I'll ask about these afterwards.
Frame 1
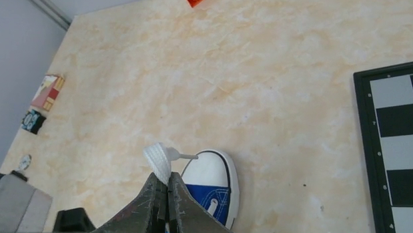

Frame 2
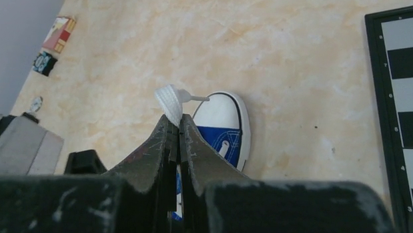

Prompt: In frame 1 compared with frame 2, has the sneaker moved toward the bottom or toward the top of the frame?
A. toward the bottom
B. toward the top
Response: A

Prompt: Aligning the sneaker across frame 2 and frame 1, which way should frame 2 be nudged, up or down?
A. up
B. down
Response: B

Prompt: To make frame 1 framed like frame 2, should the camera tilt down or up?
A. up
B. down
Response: B

